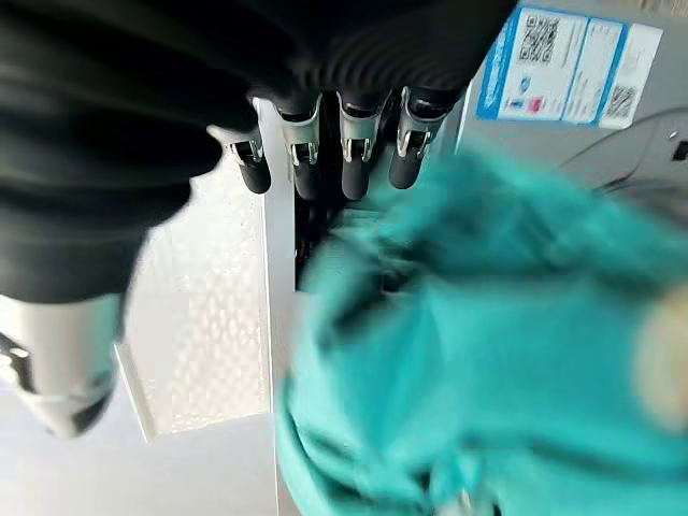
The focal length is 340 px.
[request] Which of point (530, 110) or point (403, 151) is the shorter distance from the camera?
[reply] Point (403, 151).
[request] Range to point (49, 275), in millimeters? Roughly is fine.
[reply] Around 78 mm.
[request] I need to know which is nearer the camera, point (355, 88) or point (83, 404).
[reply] Point (355, 88).
